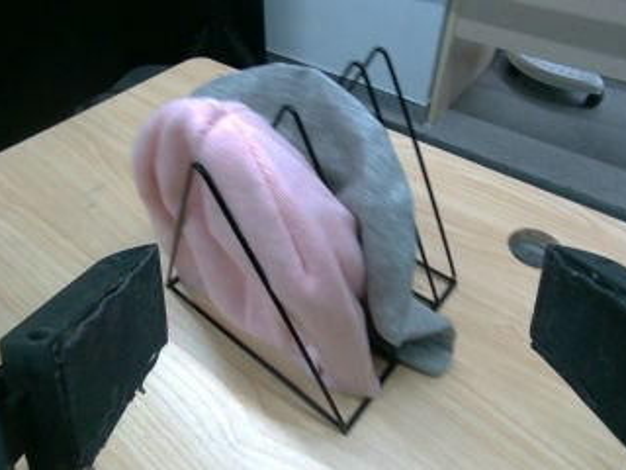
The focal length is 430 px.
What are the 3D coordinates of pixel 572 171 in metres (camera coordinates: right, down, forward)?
(0.825, -0.203, 1.348)

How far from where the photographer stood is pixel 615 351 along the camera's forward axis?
7.0 cm

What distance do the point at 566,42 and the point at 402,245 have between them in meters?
1.245

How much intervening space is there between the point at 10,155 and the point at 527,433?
0.587 m

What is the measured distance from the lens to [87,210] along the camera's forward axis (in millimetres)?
432

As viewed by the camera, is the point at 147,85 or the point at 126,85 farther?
the point at 126,85

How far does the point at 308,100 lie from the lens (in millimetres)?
241

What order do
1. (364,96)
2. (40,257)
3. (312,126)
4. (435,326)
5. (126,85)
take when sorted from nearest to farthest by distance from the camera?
(312,126) < (435,326) < (40,257) < (126,85) < (364,96)

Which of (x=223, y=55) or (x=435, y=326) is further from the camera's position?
(x=223, y=55)

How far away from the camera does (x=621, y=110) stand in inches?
62.09

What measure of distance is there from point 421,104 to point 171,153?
1.447 m

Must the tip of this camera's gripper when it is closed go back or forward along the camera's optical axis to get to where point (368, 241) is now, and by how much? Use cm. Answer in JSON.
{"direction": "forward", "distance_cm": 11.7}

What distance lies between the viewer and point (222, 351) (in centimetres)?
32.5

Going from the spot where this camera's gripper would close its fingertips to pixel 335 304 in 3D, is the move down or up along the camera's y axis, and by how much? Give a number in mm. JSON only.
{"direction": "down", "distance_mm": 28}

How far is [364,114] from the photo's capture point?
0.225m

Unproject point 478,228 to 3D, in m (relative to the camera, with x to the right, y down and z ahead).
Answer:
(0.159, -0.007, 0.408)

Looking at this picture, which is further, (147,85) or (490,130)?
(490,130)

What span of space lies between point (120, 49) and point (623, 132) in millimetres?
1744

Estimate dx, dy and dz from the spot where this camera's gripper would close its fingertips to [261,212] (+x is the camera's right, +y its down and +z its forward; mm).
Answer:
(-32, -17, 78)

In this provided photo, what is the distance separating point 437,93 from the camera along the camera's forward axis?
145.4 cm

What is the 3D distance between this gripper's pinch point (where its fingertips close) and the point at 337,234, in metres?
0.101

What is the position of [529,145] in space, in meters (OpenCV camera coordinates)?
(0.734, -0.303, 1.438)

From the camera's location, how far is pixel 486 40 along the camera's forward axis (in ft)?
4.194

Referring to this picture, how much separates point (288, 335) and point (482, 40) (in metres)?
1.323

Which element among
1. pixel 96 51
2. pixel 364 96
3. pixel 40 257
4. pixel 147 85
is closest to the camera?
pixel 40 257

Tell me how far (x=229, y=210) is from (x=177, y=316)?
0.593 ft

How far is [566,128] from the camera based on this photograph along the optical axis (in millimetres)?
1502
